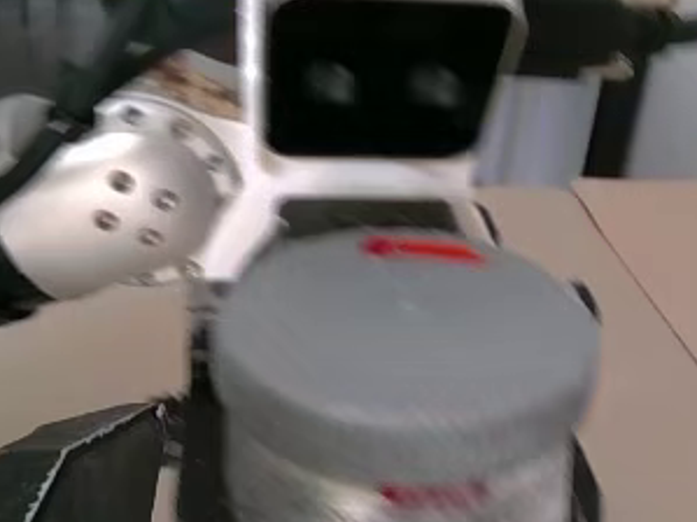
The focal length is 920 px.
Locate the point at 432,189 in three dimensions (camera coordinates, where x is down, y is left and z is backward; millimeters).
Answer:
(-13, -16, -172)

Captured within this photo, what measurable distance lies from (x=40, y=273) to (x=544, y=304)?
0.599ft

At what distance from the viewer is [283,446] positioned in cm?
9.5

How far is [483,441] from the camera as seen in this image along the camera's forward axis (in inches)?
3.54

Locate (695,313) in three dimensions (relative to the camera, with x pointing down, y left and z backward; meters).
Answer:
(0.032, -0.207, -0.540)

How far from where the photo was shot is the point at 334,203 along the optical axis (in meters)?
0.171

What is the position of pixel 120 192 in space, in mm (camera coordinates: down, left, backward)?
(-18, 60, -246)

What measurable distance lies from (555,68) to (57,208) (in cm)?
14.0

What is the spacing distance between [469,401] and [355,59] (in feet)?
0.239

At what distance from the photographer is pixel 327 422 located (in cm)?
9.1

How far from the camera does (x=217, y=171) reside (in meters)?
0.251

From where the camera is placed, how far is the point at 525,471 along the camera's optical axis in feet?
0.311

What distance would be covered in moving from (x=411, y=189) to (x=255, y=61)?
0.130 feet

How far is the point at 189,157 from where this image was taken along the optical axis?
24.7 centimetres

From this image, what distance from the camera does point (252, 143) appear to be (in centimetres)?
16.4

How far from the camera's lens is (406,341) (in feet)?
0.327
